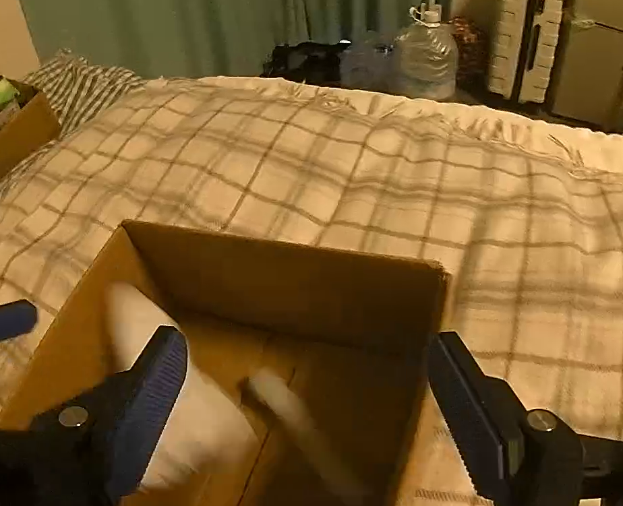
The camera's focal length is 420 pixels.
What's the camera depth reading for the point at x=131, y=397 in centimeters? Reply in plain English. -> 8 centimetres, roughly.
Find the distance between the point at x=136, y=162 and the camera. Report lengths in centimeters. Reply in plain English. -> I'd say 44 centimetres.
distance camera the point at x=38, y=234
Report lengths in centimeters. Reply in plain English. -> The camera is 37 centimetres from the point at x=38, y=234.
